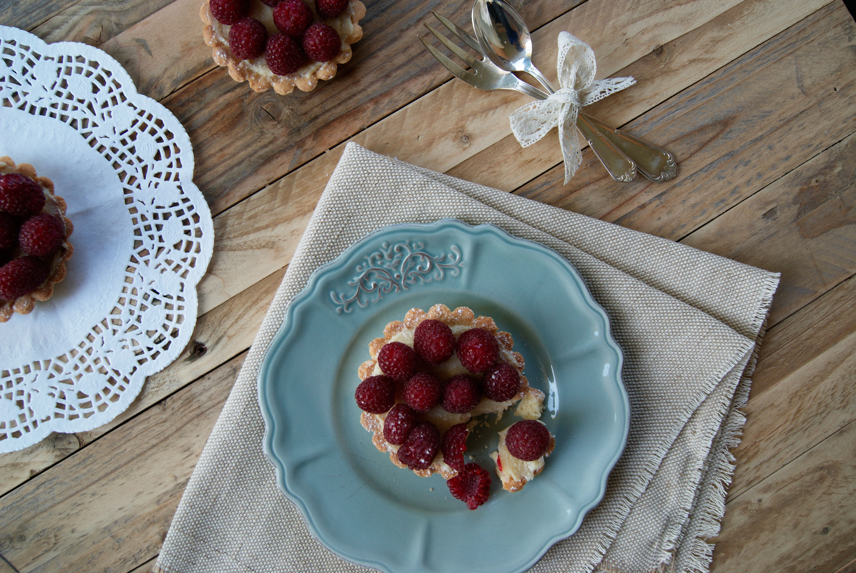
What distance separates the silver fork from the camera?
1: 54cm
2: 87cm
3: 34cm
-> 3
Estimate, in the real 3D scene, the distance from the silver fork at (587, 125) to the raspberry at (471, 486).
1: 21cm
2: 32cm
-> 1
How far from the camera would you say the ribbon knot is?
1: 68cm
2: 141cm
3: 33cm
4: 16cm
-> 3
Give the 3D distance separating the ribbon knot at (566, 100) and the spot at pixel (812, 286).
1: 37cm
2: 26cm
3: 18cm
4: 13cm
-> 3
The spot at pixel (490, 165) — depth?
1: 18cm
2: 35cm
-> 2
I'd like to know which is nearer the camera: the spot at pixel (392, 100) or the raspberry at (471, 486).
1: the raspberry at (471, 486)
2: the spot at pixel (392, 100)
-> 1
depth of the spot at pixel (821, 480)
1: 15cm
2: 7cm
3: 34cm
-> 3
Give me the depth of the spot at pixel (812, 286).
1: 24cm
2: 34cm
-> 2
